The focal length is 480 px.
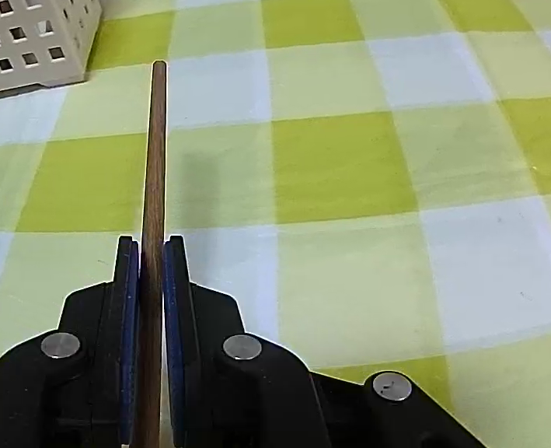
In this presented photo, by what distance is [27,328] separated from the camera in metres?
0.16

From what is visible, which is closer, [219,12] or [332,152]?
[332,152]

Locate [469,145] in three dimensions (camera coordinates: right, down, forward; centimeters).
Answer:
(8.8, -3.0, 19.9)

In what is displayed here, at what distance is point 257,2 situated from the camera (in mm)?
279

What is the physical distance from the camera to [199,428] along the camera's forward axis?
0.233ft

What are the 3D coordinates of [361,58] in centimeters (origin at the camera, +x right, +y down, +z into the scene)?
(4.8, -8.3, 23.8)

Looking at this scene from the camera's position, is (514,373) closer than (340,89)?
Yes

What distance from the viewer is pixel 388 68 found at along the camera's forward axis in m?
0.23

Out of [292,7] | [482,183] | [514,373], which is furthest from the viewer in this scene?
[292,7]

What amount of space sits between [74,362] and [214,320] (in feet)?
0.10

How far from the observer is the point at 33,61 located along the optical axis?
22.9 centimetres

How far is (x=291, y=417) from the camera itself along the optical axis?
7.0 centimetres

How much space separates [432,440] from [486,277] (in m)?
0.11

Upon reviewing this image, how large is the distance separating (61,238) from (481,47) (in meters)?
0.23

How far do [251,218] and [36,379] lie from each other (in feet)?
0.41

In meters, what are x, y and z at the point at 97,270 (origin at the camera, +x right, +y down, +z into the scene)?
(-0.067, 0.019, 0.176)

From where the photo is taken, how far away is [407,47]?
0.24 metres

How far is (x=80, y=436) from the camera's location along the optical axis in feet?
0.22

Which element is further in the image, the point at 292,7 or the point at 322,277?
the point at 292,7

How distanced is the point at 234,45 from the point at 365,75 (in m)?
0.08

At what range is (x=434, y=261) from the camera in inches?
6.70

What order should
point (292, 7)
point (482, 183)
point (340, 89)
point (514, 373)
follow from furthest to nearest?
point (292, 7)
point (340, 89)
point (482, 183)
point (514, 373)

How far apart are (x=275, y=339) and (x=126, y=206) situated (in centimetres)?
8.5
